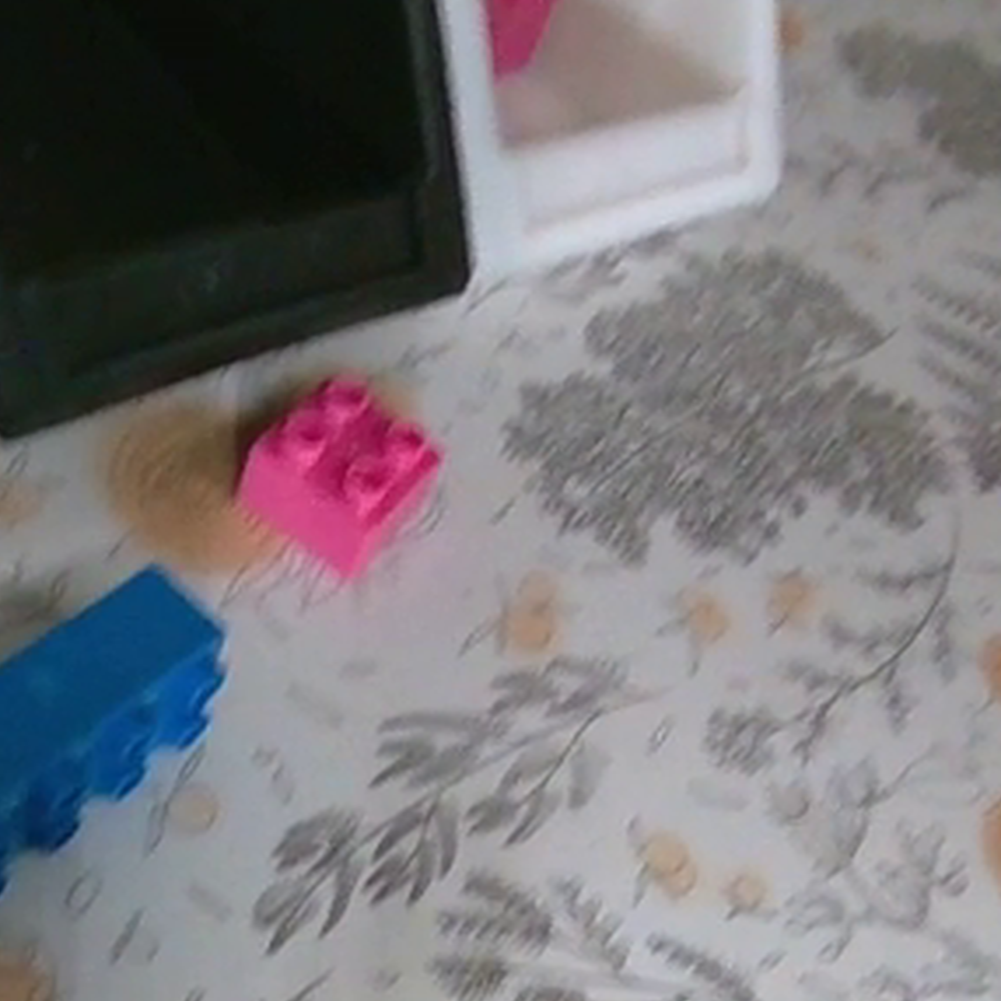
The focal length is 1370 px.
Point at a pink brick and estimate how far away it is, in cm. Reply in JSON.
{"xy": [334, 470], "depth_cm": 28.9}
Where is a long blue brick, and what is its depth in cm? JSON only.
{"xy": [47, 736], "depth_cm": 22.1}
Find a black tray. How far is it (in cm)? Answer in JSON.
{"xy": [166, 117], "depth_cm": 35.0}
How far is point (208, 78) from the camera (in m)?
0.345
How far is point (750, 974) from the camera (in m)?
0.286
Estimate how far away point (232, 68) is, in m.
0.336
